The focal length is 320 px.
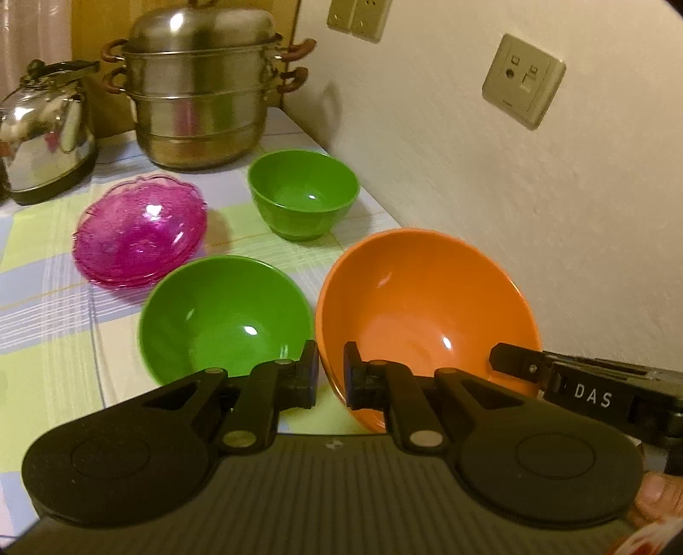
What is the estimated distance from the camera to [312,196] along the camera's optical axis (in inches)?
18.57

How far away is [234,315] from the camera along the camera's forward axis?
1.027ft

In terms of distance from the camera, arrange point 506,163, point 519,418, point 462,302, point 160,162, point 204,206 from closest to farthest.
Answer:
point 519,418, point 462,302, point 506,163, point 204,206, point 160,162

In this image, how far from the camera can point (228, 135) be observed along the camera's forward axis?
1.556 feet

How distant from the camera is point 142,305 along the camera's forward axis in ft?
1.060

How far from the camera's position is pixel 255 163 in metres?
0.412

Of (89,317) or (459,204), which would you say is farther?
(459,204)

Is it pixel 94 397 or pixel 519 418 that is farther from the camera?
pixel 94 397

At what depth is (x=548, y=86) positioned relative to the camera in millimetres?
239

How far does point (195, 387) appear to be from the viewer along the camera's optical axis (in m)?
0.083

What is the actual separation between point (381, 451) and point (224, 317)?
0.281 meters

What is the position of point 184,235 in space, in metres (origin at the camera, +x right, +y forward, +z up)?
(-0.184, 0.363, 0.043)

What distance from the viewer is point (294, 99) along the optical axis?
2.266 feet

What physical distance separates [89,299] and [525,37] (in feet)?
1.961

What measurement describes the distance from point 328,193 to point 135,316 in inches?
12.32

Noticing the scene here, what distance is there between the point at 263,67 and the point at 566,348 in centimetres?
58.9

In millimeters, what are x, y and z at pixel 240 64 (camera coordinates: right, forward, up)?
(-139, 390, 307)

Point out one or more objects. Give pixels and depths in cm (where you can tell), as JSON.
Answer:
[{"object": "steel steamer pot", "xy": [200, 86], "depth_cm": 38.6}, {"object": "kettle", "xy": [44, 127]}]
